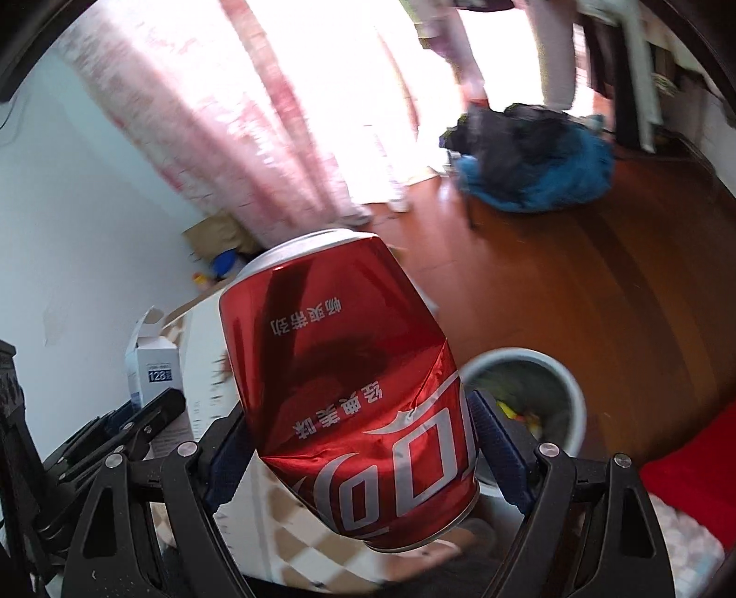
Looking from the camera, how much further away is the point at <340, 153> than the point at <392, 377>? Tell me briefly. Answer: Roughly 843 mm farther from the camera.
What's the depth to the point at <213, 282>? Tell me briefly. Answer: Approximately 1268 mm.
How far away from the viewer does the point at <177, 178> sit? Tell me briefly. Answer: 963 mm or so.
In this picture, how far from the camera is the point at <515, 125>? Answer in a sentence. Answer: It's 691 mm away.
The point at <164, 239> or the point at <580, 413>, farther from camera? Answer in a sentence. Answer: The point at <164, 239> is the farther one.
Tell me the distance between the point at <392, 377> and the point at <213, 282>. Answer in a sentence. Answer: The distance is about 1409 mm.
